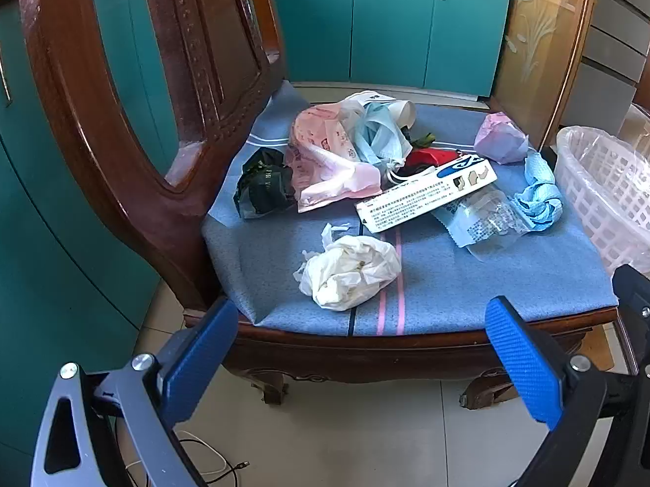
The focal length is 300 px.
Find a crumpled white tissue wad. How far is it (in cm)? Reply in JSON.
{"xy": [350, 272], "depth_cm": 20.7}
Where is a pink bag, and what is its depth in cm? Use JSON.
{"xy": [323, 159], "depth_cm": 28.5}
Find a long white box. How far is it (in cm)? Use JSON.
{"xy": [426, 194], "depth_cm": 26.8}
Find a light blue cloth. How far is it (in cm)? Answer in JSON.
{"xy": [536, 189], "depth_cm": 30.7}
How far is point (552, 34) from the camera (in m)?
0.947
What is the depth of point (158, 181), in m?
0.159
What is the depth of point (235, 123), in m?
0.276
